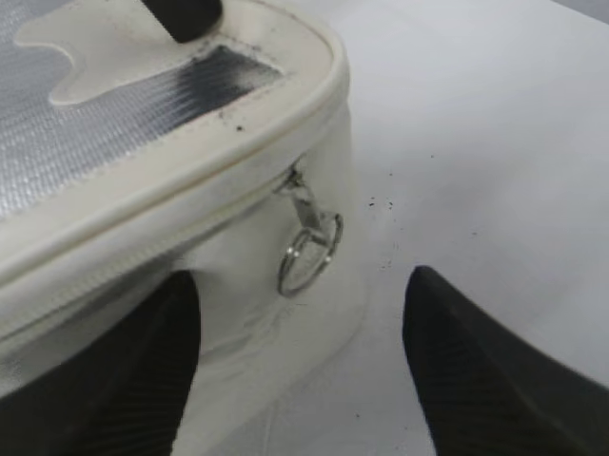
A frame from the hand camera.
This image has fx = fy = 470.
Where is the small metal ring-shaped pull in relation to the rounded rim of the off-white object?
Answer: The metal pull hangs under the rounded rim, against the side of the off-white object.
I need to know: is pixel (295, 436) nearer the camera than the zipper located at (144, 257) is? Return a boolean.
Answer: False
Which sits closer to the camera, pixel (153, 14) or pixel (321, 94), in this frame? Use a full sentence.
Answer: From the camera's viewpoint, the closer of pixel (153, 14) and pixel (321, 94) is pixel (321, 94).
From the camera, how far is pixel (316, 383)? Use a full sentence.
Answer: The distance between the lens and pixel (316, 383) is 0.222 m.
Compute the depth of pixel (570, 341) in camera coordinates. Use a full sentence.
Answer: Relative to the camera, pixel (570, 341) sits at a depth of 0.215 m.
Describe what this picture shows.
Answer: A close-up of the corner of an off-white case-like object on a pale surface, with a metal pull hanging at its side and two dark, blurry gripper fingers near the bottom of the view.
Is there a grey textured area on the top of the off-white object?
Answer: Yes, a grey textured area is visible on its top, inside the rim.
